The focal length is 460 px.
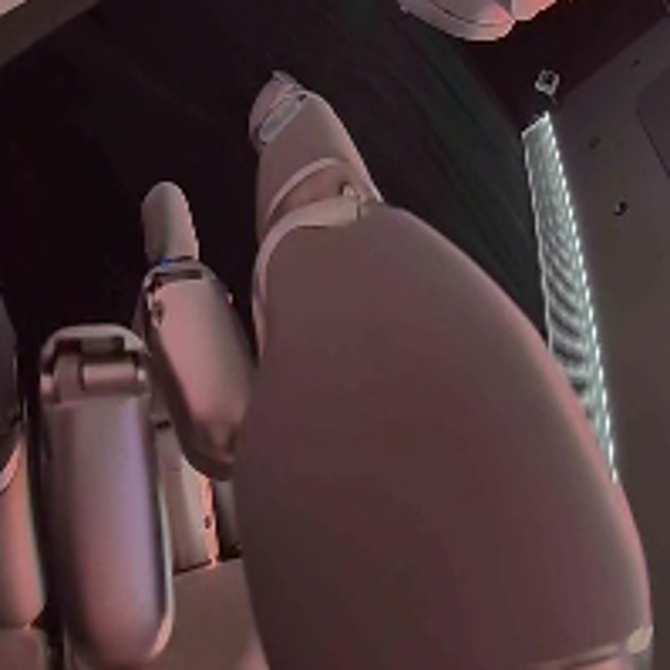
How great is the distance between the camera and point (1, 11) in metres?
0.221

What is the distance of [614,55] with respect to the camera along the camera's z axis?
7.447 feet

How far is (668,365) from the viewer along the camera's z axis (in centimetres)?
131.5

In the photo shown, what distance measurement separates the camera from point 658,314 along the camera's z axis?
1426 mm

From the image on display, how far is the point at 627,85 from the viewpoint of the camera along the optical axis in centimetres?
206.5

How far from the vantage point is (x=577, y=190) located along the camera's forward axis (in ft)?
6.742

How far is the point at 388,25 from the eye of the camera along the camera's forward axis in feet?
6.103
